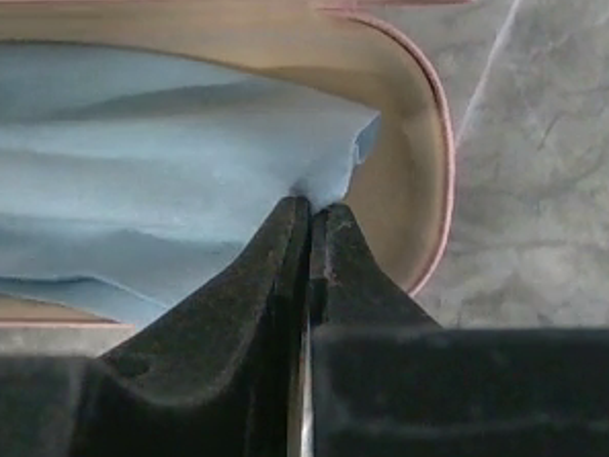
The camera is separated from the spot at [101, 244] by 16 centimeters.
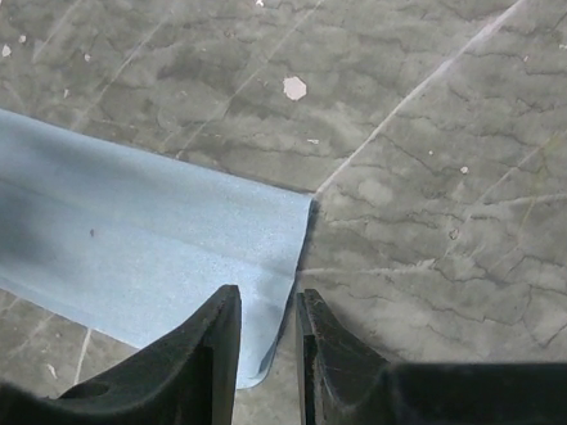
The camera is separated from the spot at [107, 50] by 17 centimeters.
